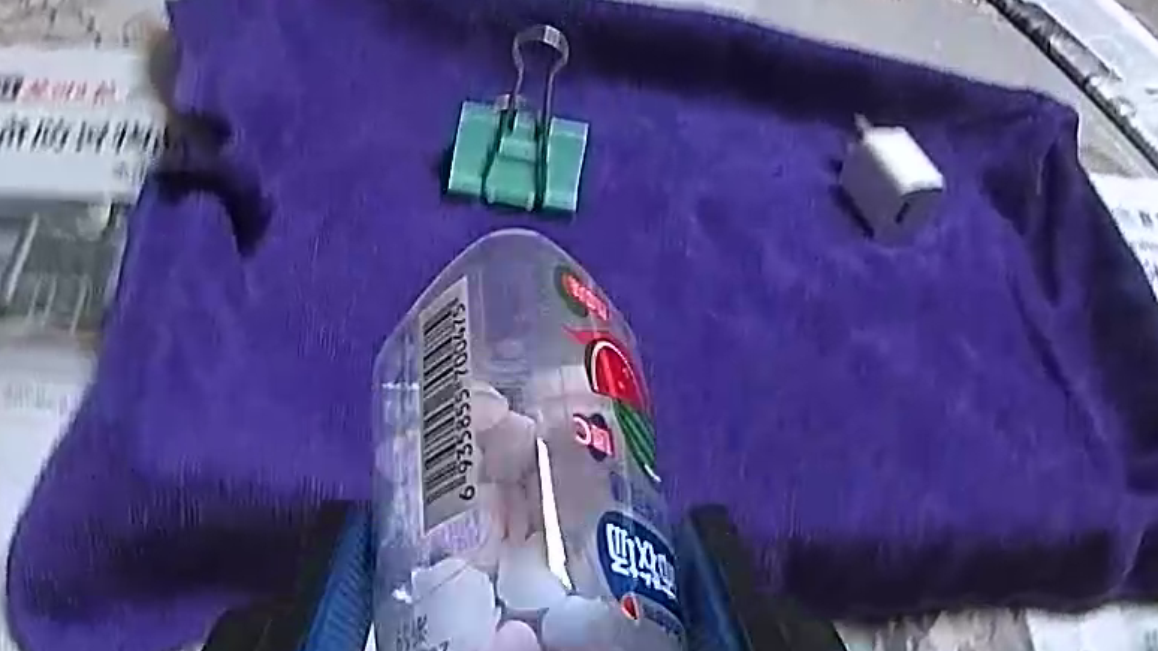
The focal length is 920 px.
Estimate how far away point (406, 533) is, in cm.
10.2
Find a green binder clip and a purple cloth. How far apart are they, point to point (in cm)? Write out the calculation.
Green binder clip: pixel (516, 156), depth ≈ 28.4 cm
Purple cloth: pixel (965, 413), depth ≈ 26.9 cm
Offset in the image plane ≈ 16.5 cm
Depth offset = 28.4 − 26.9 = 1.5 cm
Total distance = √(offset in the image plane² + depth offset²) = √(16.5² + 1.5²) = 16.6 cm
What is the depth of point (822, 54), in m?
0.337
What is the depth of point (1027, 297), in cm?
31.2
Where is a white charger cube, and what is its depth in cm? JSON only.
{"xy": [890, 183], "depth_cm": 30.4}
